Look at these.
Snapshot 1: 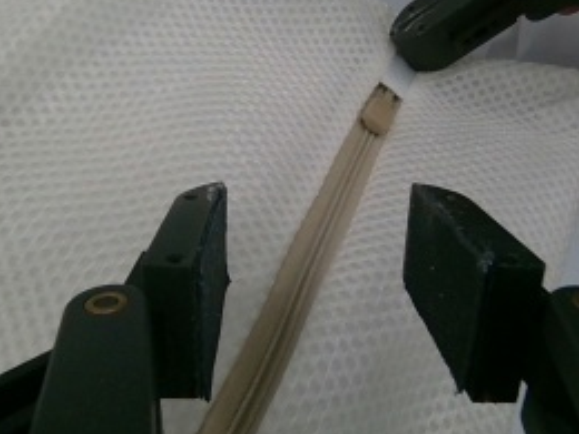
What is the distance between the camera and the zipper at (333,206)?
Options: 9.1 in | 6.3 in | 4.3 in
6.3 in

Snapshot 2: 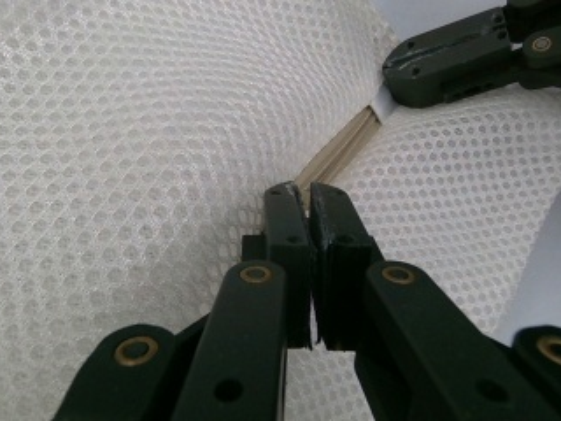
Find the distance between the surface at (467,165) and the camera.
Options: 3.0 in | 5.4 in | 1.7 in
5.4 in

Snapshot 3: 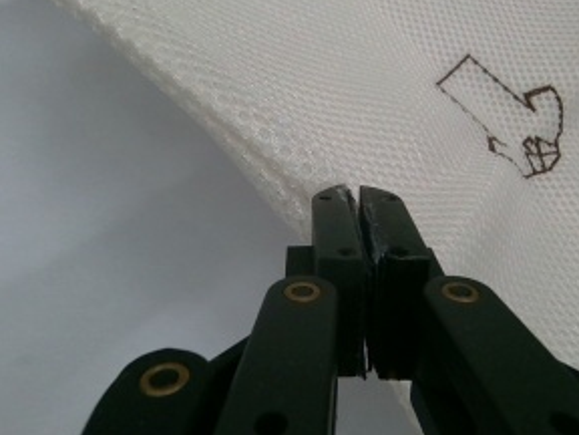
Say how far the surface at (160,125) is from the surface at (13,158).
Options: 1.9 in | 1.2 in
1.9 in

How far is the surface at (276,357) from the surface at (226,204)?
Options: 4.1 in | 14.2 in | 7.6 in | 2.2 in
4.1 in

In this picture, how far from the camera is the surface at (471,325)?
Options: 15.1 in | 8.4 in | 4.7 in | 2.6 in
2.6 in

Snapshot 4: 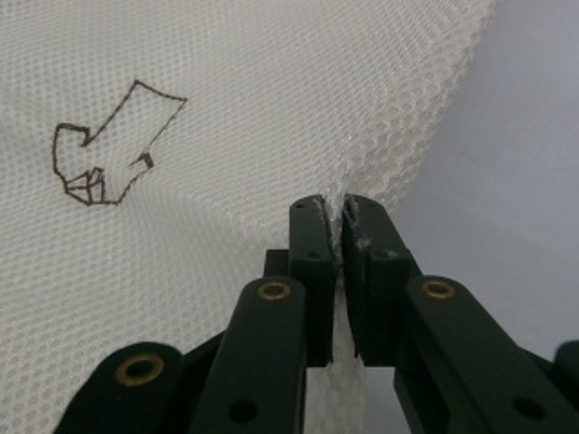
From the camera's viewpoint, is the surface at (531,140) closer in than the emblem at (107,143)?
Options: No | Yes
Yes

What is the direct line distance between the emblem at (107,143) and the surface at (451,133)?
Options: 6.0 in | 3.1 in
6.0 in

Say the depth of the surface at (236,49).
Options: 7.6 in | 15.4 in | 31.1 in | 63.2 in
7.6 in

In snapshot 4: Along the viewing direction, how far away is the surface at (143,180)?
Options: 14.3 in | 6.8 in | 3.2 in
6.8 in

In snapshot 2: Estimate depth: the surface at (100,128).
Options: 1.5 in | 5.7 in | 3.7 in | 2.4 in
3.7 in

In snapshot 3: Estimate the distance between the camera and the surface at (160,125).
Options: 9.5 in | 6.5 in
6.5 in

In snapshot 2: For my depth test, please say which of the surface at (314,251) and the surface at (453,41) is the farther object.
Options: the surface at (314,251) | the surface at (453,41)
the surface at (453,41)

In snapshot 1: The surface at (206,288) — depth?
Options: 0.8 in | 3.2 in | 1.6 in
3.2 in

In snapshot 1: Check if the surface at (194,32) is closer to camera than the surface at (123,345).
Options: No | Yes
No

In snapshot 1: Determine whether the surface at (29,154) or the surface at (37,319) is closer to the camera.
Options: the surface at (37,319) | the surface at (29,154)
the surface at (37,319)

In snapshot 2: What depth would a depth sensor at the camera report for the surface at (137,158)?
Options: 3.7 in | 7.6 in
3.7 in

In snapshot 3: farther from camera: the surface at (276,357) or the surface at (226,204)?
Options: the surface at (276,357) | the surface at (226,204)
the surface at (226,204)

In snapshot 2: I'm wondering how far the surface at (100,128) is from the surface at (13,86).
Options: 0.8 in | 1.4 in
1.4 in

